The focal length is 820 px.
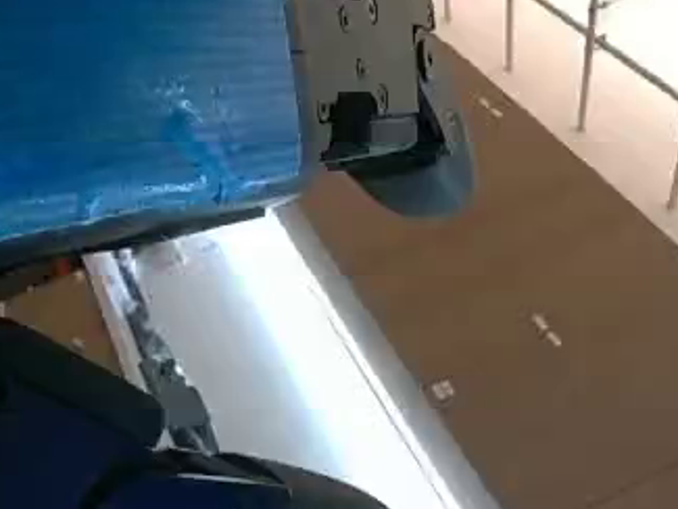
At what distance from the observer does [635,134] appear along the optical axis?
3.37 meters

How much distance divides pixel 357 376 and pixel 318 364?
0.452ft

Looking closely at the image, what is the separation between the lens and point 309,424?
7.876 ft

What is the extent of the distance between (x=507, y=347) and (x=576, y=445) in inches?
14.35

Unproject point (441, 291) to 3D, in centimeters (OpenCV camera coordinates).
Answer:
(32.1, 11.9, 259.6)

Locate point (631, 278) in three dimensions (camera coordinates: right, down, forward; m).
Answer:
(0.904, 0.078, 2.561)

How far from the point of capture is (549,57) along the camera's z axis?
3712mm

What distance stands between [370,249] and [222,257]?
0.53 meters

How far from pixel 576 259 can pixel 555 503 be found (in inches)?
33.43

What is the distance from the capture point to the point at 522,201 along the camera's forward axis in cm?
282.5

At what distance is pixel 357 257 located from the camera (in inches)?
107.25

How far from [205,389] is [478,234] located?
1022mm

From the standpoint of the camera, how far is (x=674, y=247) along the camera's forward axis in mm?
2634

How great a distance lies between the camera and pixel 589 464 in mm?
2156

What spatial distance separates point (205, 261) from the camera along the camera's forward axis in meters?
2.87

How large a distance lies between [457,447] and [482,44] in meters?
2.25

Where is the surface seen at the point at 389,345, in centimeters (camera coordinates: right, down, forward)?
(15.1, 27.8, 248.0)

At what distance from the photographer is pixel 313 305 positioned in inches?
106.16
